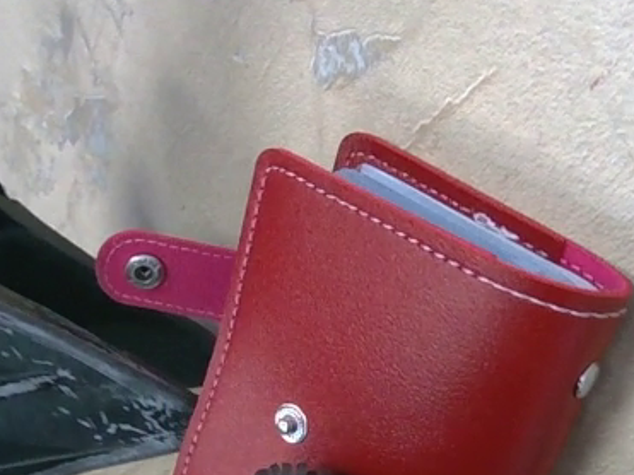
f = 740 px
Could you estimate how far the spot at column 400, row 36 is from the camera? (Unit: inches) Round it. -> Approximately 6 in.
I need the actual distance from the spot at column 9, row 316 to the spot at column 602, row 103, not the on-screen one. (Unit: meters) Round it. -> Approximately 0.12 m.
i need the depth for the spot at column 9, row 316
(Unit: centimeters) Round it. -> Approximately 16 cm.
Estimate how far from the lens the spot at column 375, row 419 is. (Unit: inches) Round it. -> Approximately 5 in.
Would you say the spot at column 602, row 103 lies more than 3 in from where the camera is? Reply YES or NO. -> YES.
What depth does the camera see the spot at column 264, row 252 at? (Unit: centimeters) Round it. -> Approximately 15 cm.
